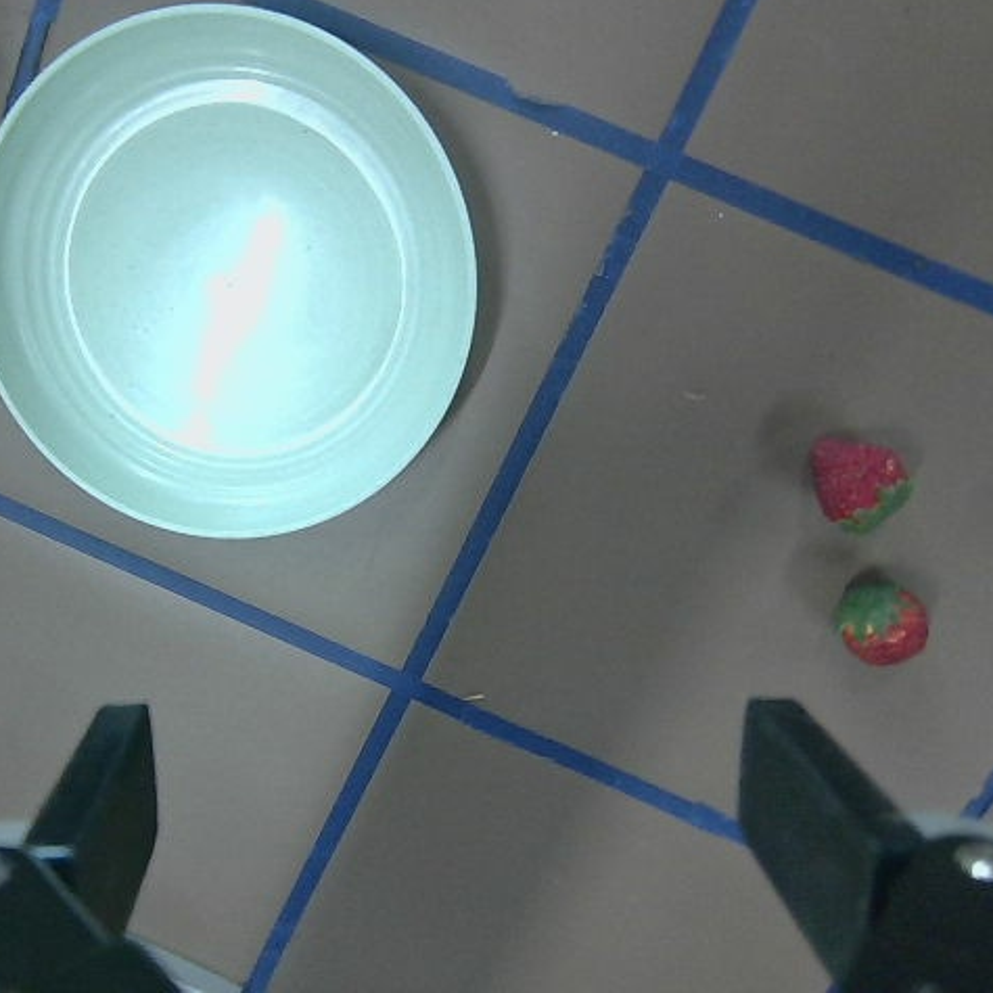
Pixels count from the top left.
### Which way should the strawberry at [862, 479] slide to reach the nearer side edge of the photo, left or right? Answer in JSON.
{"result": "right"}

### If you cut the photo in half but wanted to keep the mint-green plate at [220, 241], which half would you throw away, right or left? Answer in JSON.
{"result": "right"}

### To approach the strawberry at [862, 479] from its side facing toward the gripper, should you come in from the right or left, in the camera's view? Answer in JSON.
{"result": "left"}

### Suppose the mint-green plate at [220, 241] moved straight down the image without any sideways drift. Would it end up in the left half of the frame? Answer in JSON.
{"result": "yes"}

